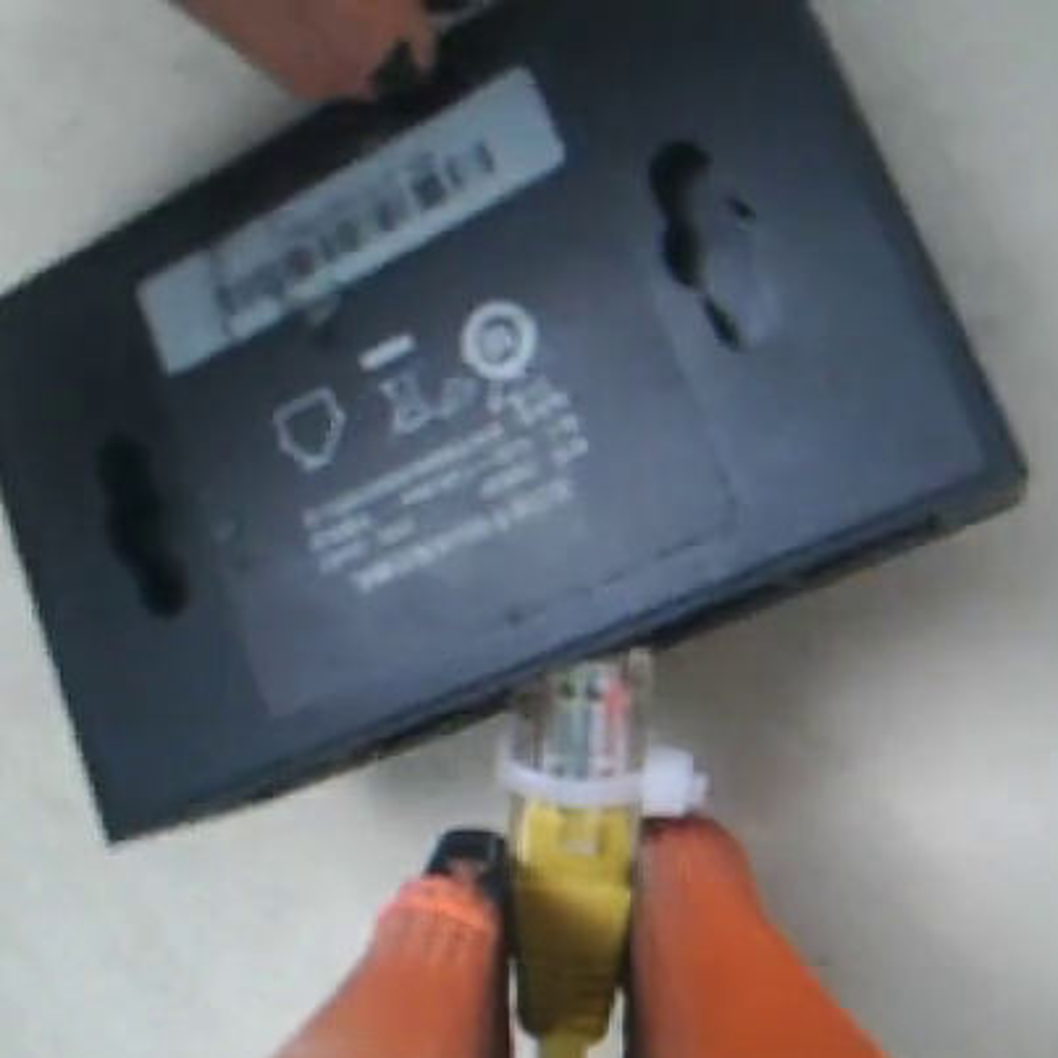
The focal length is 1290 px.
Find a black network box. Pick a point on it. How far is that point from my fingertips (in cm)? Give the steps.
Where the fingertips would meet: pixel (578, 918), depth ≈ 12.0 cm
Black network box: pixel (555, 355), depth ≈ 10.2 cm
Forward = object depth − fingertip depth = 10.2 − 12.0 = -1.8 cm
Right of the fingertips ≈ -0.2 cm
Down from the fingertips ≈ -4.9 cm
Distance = √(forward² + right² + down²) = √((-1.8)² + (-0.2)² + (-4.9)²) = 5.2 cm
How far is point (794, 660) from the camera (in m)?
0.136
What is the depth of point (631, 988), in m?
0.114
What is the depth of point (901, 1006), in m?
0.143
